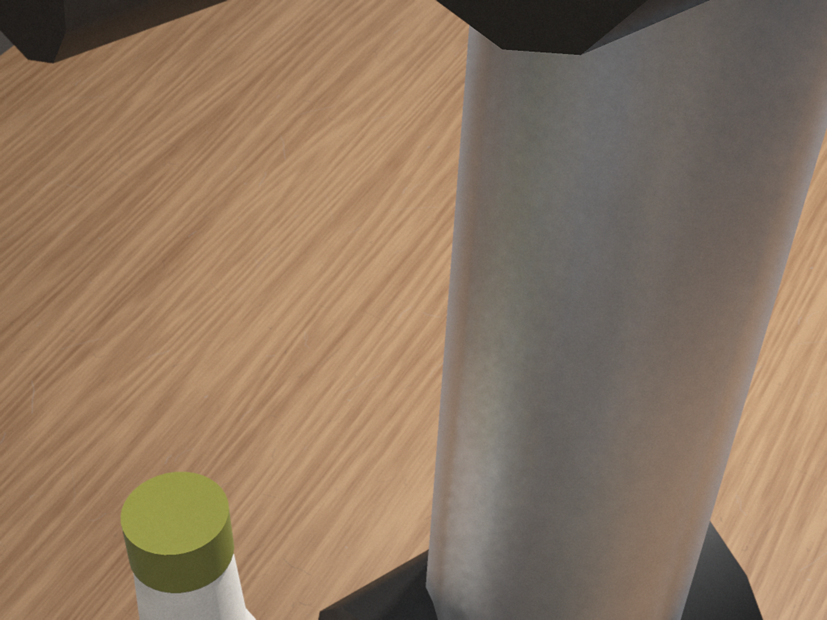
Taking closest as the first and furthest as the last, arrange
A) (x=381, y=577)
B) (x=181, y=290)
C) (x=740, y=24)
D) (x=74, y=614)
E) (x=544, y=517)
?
(x=740, y=24) < (x=544, y=517) < (x=381, y=577) < (x=74, y=614) < (x=181, y=290)

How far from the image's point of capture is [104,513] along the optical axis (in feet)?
2.395

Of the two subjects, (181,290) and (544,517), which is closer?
(544,517)

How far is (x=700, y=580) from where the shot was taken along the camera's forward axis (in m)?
0.496

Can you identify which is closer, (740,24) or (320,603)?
(740,24)

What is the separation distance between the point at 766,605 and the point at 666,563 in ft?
0.935

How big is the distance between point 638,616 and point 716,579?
0.069 metres

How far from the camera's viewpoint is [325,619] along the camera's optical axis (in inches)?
20.16

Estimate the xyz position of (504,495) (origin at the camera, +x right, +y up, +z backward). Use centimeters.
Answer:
(2.4, -4.8, -40.2)

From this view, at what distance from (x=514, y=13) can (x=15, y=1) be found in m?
0.225

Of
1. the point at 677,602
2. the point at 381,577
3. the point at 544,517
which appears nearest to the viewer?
the point at 544,517

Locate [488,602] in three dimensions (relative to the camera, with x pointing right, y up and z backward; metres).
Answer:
(0.021, -0.083, -0.439)

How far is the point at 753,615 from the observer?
1.646ft

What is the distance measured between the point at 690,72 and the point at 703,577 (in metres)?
0.245

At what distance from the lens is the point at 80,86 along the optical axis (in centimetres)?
99.2

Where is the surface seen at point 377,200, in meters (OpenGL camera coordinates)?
(-0.021, 0.064, -0.903)

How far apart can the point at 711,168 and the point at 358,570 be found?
0.427 metres

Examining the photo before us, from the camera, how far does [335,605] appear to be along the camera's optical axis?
50.6 centimetres

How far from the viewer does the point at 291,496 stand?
0.737 metres

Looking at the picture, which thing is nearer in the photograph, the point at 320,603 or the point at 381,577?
the point at 381,577

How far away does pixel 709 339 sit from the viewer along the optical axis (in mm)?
354

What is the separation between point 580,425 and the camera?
370mm

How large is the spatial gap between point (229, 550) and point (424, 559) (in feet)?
0.307
